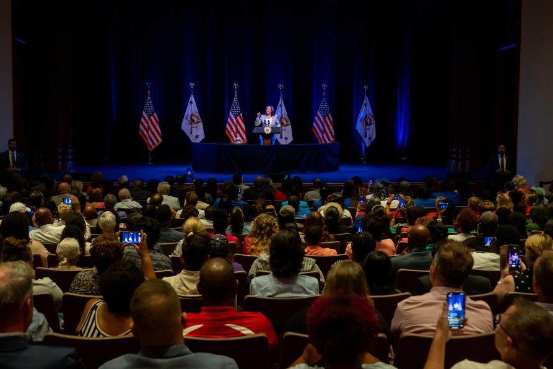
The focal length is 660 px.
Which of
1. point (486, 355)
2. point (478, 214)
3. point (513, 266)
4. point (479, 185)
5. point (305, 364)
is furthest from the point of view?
point (479, 185)

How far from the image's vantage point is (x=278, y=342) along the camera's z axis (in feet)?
10.5

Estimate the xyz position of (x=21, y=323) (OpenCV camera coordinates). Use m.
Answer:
(-0.86, 0.47, 2.20)

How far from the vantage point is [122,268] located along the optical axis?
2960 mm

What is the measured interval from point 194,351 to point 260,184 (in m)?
7.07

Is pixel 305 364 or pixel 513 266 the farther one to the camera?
pixel 513 266

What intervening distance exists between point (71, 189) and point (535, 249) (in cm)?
691

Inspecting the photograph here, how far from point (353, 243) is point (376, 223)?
964 mm

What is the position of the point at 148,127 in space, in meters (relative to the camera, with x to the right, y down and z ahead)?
(-3.36, -1.49, 17.22)

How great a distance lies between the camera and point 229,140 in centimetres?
1922

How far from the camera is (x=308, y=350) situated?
96.5 inches

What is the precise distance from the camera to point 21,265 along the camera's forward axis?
7.63 feet

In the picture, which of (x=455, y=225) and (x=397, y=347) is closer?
(x=397, y=347)

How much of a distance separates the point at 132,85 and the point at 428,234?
14644 mm

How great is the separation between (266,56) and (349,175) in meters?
5.83

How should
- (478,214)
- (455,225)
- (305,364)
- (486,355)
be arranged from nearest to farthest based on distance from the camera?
(305,364) < (486,355) < (455,225) < (478,214)

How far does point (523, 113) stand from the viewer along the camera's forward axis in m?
13.2

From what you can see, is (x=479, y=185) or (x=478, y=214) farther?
(x=479, y=185)

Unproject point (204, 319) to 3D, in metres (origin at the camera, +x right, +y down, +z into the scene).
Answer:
(-0.33, 0.61, 2.96)

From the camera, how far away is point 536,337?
2106 mm

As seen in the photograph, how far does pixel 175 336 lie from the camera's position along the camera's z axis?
7.30 ft

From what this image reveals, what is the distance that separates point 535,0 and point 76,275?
449 inches

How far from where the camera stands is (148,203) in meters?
7.25
